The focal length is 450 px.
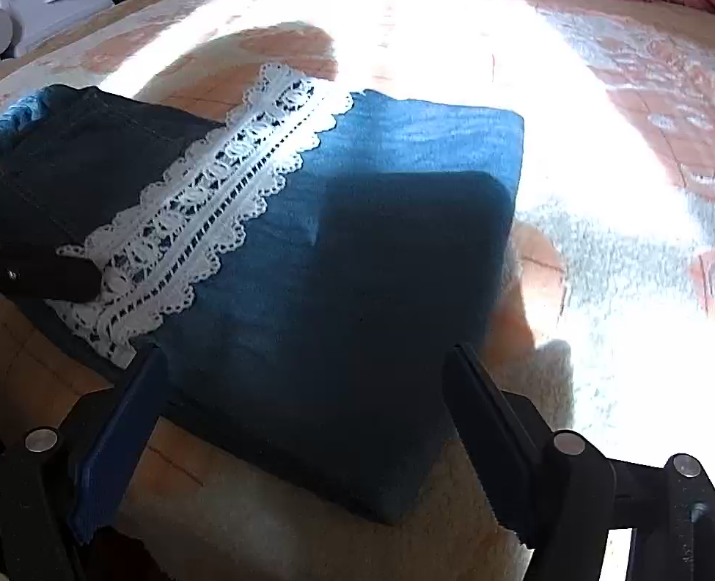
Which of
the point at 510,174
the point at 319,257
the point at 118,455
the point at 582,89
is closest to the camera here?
the point at 118,455

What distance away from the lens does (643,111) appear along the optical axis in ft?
1.005

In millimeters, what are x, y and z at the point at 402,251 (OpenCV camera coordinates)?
(20, -16, 194)

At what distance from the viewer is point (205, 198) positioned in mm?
207

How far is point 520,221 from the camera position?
217mm

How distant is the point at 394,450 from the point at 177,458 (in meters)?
0.082

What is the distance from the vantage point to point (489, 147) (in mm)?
231

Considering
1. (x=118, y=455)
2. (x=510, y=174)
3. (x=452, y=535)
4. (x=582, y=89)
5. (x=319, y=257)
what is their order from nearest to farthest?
(x=118, y=455) → (x=452, y=535) → (x=319, y=257) → (x=510, y=174) → (x=582, y=89)

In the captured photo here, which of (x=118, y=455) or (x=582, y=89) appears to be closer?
(x=118, y=455)

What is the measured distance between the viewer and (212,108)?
0.328 m

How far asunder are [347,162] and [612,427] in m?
0.180

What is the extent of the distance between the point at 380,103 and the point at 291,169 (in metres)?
0.085

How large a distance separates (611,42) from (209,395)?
57.4 centimetres

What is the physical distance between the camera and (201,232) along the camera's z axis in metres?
0.194

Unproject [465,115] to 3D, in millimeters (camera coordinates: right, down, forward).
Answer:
(67, -103, 251)

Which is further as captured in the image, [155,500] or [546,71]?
[546,71]

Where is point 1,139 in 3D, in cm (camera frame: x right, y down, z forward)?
(-23.1, -9.3, 21.4)

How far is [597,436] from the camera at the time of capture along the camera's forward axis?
0.461 ft

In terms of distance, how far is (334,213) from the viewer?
0.208m

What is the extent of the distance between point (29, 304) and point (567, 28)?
0.625 meters

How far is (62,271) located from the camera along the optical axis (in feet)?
0.480

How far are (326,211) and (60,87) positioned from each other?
0.236 metres

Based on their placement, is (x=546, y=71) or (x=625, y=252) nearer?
(x=625, y=252)
